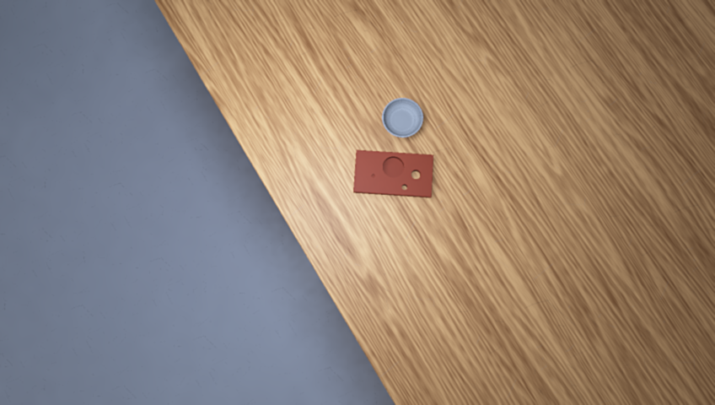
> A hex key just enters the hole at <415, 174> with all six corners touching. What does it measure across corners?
20 mm
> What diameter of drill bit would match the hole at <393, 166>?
46 mm
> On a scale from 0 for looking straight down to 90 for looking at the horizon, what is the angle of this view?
9°
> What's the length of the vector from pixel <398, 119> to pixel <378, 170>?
123 mm
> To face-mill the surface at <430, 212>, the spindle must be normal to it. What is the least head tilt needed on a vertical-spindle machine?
0°
